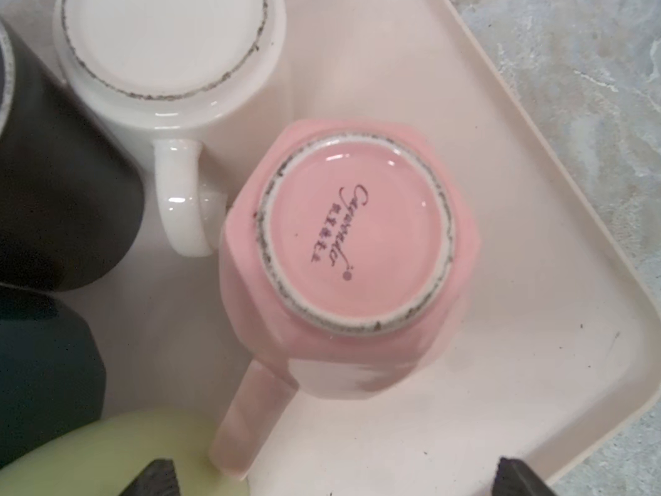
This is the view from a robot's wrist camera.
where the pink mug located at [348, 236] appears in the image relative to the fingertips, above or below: above
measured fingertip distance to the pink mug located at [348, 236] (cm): 5.3
